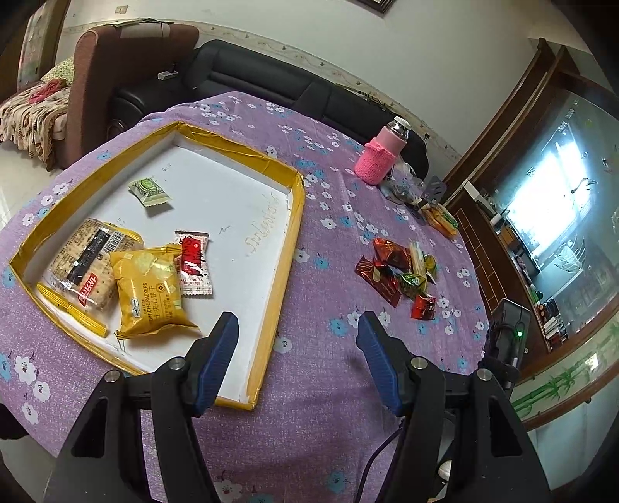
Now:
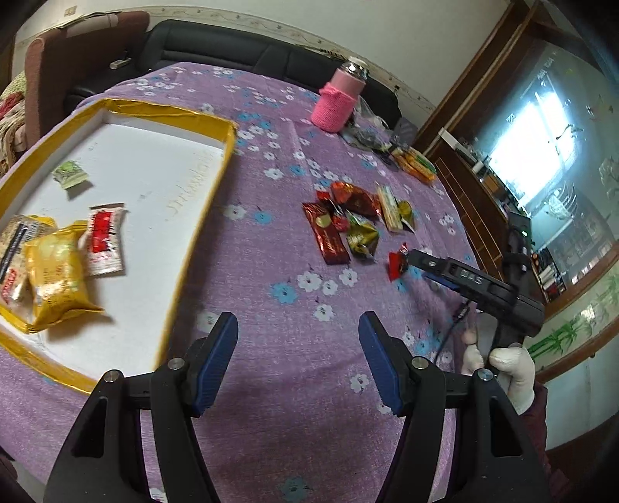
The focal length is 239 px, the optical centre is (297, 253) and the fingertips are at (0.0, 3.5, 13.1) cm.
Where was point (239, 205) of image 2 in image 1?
[303, 250]
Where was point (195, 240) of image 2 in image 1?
[280, 280]
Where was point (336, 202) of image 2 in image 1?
[379, 258]
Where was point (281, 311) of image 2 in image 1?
[336, 341]
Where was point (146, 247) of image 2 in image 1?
[231, 277]
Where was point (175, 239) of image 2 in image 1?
[257, 274]
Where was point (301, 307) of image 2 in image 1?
[350, 339]
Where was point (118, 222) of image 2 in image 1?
[204, 250]
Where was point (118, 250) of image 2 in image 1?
[208, 276]
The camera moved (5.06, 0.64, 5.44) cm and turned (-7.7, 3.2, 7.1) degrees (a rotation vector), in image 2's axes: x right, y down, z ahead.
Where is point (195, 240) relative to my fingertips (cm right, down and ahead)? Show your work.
Match in image 1: (280, 280)
Lens distortion: too large to triangulate
Estimated depth: about 15.4 cm
Right of the camera: about -7.0 cm
Down from the camera: about -0.9 cm
Offset = (right, down, depth) - fingertips = (-7.0, -0.9, 15.4) - (0.0, 3.5, 13.1) = (-7.0, -4.4, 2.3) cm
Between the fingers? no
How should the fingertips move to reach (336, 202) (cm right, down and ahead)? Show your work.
Match in image 1: (379, 258)
Lens distortion: too large to triangulate
Estimated depth: about 31.3 cm
Right of the camera = (x - centre x) * depth / focal length = (336 - 297) * 31.3 / 239 = 5.1 cm
Down from the camera = (y - centre y) * depth / focal length = (202 - 253) * 31.3 / 239 = -6.7 cm
Offset = (right, down, depth) - fingertips = (5.1, -6.7, 31.3) - (0.0, 3.5, 13.1) = (5.1, -10.2, 18.2) cm
Between the fingers? no
